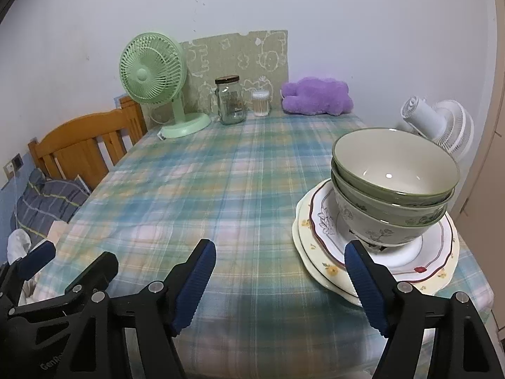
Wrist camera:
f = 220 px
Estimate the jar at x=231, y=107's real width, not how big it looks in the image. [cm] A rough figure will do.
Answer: 7 centimeters
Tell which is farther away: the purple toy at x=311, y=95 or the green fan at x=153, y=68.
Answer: The purple toy
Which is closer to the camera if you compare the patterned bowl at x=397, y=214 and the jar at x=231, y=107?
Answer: The patterned bowl
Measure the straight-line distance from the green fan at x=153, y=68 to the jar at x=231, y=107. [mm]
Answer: 251 millimeters
